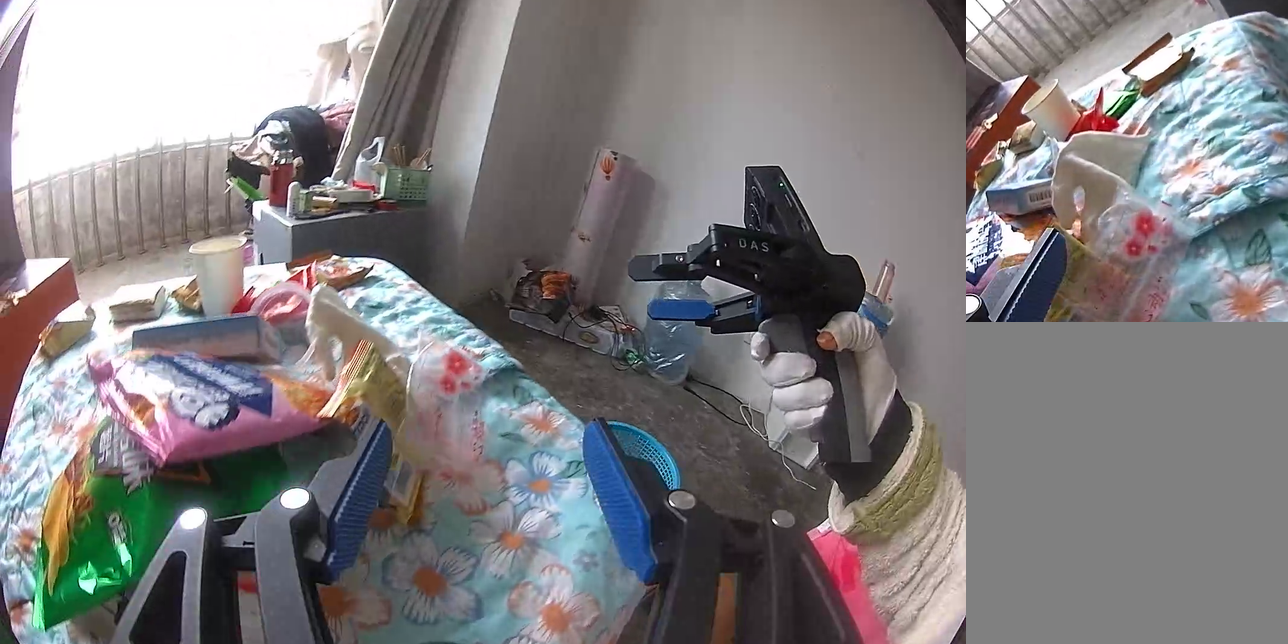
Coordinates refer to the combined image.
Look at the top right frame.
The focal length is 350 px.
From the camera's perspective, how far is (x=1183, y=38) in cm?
50.3

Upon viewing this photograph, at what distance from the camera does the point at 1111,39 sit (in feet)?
7.005

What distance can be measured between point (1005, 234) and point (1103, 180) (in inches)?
5.13

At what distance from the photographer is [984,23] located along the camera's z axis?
2235 mm

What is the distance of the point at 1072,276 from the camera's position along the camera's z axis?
286 mm

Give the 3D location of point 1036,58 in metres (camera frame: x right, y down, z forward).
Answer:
(-0.684, -0.745, 2.464)

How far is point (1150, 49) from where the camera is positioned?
20.69 inches

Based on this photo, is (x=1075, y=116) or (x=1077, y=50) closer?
(x=1075, y=116)

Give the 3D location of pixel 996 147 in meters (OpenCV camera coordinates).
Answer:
(-0.270, -0.026, 0.690)

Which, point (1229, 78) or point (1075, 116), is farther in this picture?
point (1075, 116)

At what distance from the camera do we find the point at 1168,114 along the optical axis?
400 mm

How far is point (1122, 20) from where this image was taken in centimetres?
224.2

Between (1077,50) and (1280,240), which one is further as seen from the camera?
(1077,50)

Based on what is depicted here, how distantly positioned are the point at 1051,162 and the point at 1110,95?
132 millimetres

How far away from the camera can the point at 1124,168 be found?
0.381 m

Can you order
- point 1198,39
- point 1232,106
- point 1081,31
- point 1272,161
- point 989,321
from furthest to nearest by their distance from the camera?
point 1081,31, point 1198,39, point 1232,106, point 1272,161, point 989,321

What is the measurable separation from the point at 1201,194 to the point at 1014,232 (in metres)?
0.206

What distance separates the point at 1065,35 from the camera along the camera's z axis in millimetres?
2352

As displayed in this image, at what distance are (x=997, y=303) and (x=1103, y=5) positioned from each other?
7.859 feet

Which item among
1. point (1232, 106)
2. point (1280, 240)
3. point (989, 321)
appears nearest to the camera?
point (989, 321)

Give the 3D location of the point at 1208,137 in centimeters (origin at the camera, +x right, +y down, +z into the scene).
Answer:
(8.0, -2.2, 33.9)

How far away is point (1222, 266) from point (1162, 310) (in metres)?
0.061

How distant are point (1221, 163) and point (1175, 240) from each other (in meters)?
0.086
